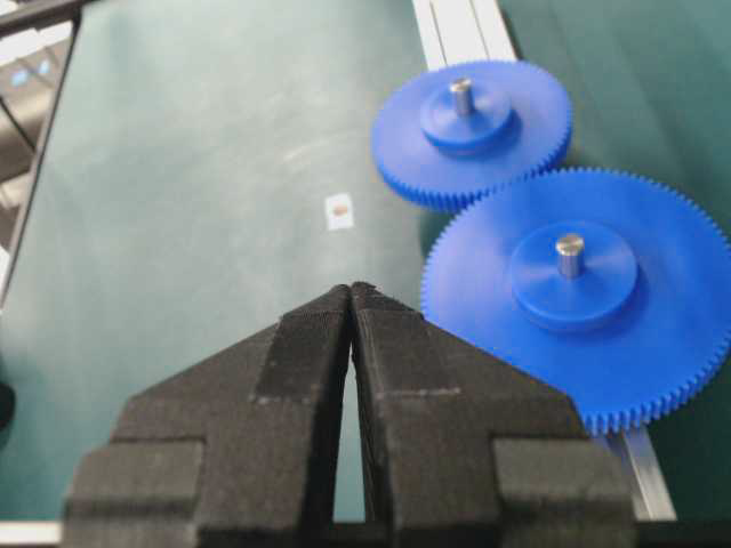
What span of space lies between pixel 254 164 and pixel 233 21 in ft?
0.693

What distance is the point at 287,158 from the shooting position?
0.570m

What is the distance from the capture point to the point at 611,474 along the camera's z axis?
0.241ft

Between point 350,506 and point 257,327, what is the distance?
14.2cm

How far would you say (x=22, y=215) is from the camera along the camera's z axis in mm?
623

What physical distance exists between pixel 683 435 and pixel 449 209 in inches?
6.87

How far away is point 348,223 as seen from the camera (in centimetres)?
51.2

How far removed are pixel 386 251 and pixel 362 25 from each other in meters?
0.260

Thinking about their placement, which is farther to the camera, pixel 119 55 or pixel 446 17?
pixel 119 55

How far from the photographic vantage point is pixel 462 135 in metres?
0.439

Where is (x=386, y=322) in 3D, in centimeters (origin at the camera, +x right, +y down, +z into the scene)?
(0.4, 0.6, 12.7)

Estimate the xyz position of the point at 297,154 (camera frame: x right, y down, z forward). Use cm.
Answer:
(-4.9, -10.0, 57.0)

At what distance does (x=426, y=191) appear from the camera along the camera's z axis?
43.5cm

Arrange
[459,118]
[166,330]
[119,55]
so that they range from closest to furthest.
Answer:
[459,118]
[166,330]
[119,55]

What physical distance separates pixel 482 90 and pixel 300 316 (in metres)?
0.360

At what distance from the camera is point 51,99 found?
0.718 metres

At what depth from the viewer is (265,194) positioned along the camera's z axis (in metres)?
0.553

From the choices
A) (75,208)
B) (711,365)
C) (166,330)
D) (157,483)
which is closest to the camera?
(157,483)

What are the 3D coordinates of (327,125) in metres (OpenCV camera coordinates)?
(-0.027, -0.125, 0.580)

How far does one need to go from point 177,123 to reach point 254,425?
1.956 ft

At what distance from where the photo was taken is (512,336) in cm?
36.2

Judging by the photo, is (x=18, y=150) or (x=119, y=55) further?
(x=18, y=150)

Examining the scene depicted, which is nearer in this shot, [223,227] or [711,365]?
[711,365]
